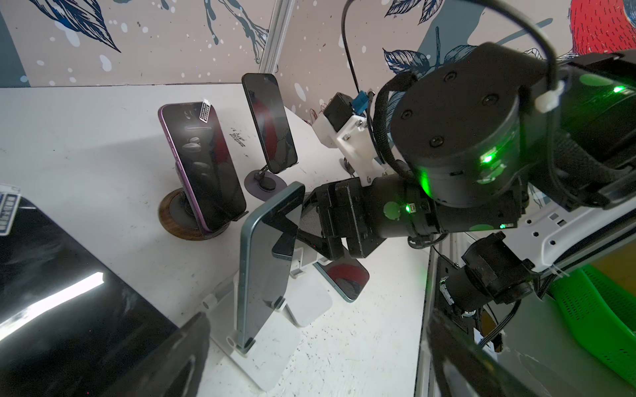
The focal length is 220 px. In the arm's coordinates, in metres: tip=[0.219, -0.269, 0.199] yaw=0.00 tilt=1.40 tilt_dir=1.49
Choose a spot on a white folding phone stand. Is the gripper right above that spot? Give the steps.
White folding phone stand: at (261, 360)
Spot straight below the gripper: below the picture
Gap right in the picture ≈ 0.017 m
Gap up in the picture ≈ 0.043 m
Picture right, in the arm's axes = (cos(yaw), sin(yaw)) = (cos(0.00), sin(0.00)) = (1.000, 0.000)
Picture up, in the arm's axes = (-sin(yaw), cos(yaw)) = (0.000, 1.000)
Move = gap right · picture right + gap up · picture up = 0.017 · (1.000, 0.000) + 0.043 · (0.000, 1.000) = (0.017, 0.043) m
New position = tip + move = (0.219, -0.269) + (0.017, 0.043) = (0.236, -0.226) m
Distance to move = √(0.017² + 0.043²) = 0.046 m
Lined up (within 0.02 m)? 0.046 ≥ 0.02, so no
